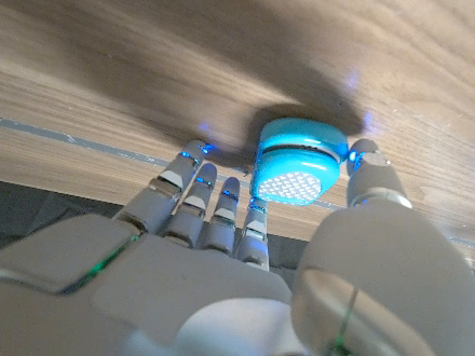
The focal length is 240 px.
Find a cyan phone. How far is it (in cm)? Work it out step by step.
Location: (292, 170)
Opposite edges: (257, 154), (339, 169)
Span in pixels = √((339 - 257)² + (169 - 154)²) = 83 px
Actual span ≈ 4.2 cm
Distance from the camera = focal length × actual span / span in pixels = 240 × 4.2 / 83 = 12.1 cm
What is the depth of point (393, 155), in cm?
16.4
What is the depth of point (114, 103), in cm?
14.6
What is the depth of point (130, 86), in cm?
13.1
